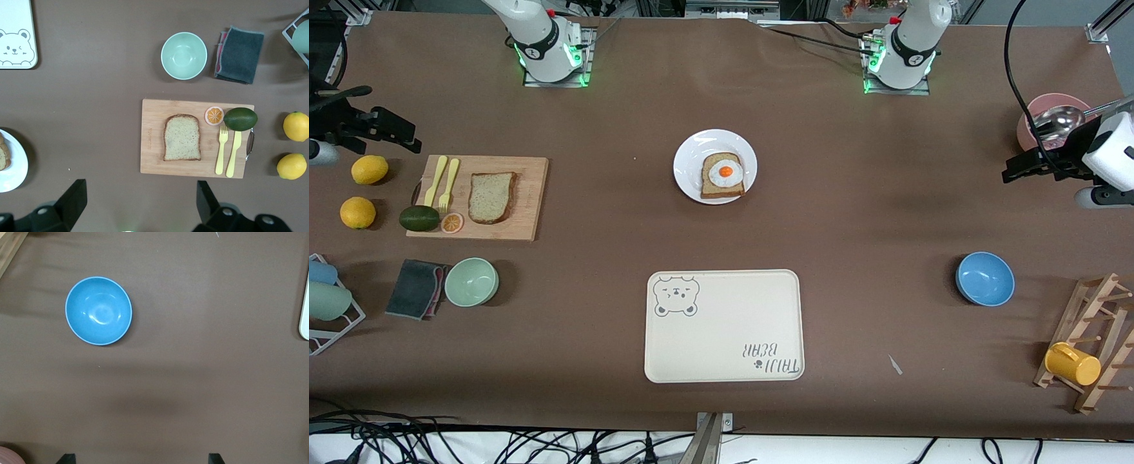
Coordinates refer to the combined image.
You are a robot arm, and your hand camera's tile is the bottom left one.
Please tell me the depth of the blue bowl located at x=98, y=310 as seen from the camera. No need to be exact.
49 cm.
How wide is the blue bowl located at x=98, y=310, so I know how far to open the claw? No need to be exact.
14 cm.
